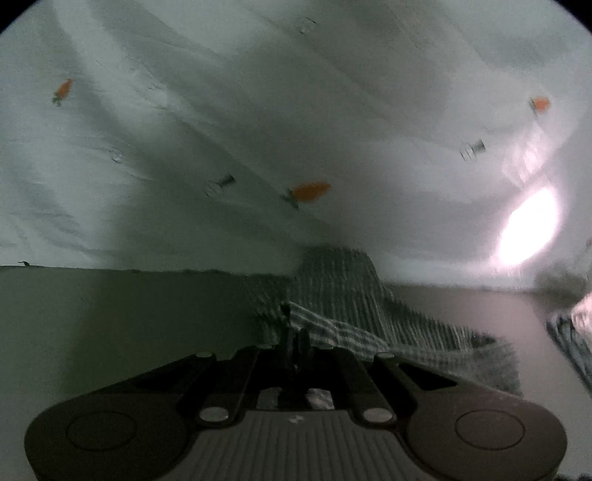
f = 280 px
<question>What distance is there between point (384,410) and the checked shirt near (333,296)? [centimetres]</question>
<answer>35 cm</answer>
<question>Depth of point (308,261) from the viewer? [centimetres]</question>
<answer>46 cm</answer>
